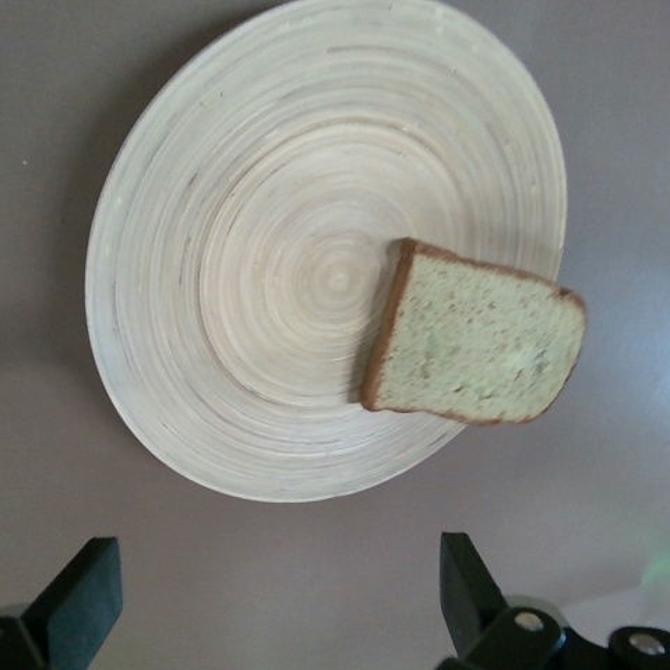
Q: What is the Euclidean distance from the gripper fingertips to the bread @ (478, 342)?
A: 23.8 centimeters
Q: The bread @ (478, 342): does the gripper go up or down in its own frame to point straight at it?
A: up
